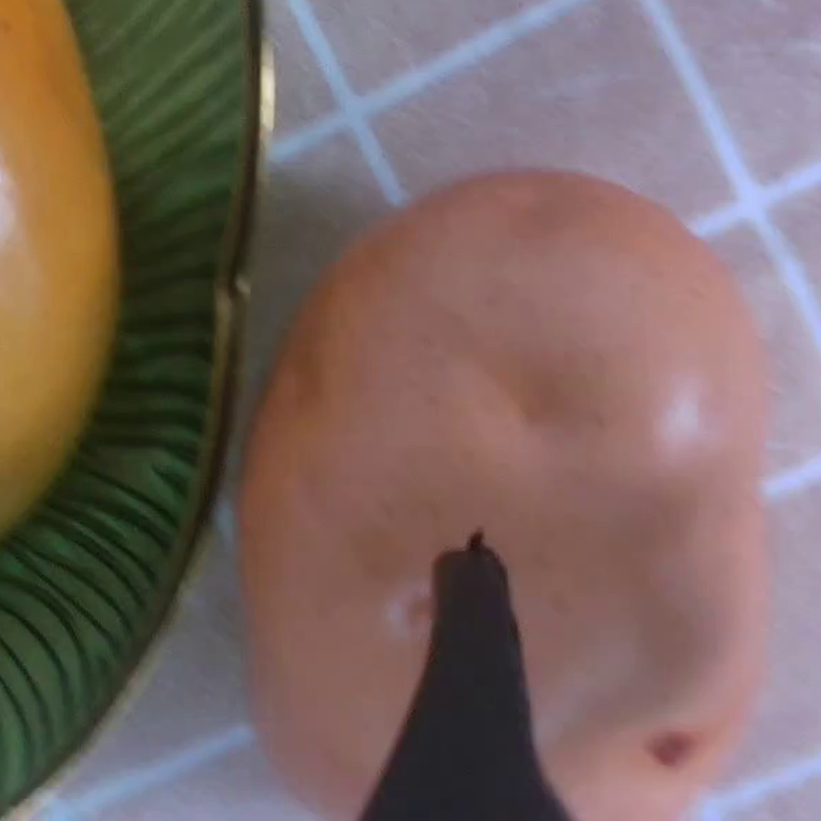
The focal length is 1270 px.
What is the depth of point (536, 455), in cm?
14.6
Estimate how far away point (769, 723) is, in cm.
20.1
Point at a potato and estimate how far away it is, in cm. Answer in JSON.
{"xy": [544, 374], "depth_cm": 14.6}
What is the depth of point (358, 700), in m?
0.154
